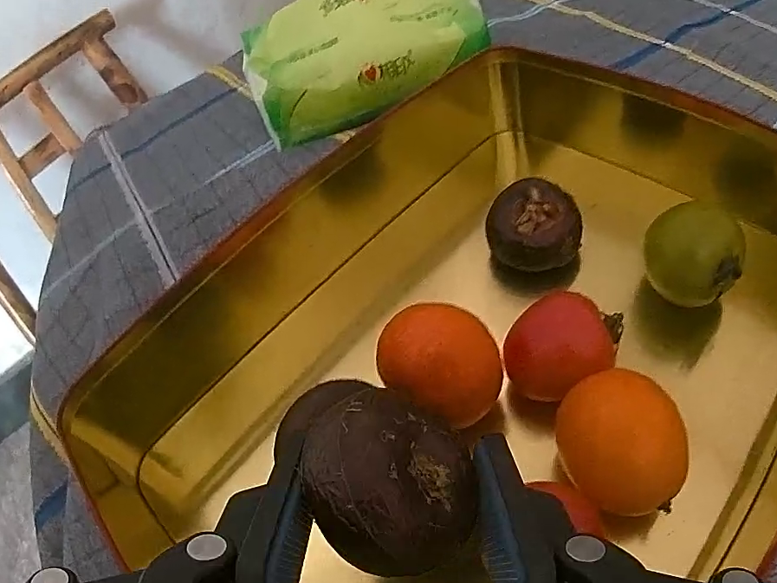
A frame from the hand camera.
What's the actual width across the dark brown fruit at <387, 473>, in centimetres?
Maybe 3.4 centimetres.
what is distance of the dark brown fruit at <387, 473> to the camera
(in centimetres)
Estimated at 9.7 centimetres.
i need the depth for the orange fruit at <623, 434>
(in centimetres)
11.9 centimetres from the camera.
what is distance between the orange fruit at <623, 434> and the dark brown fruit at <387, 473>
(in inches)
approx 2.4 inches
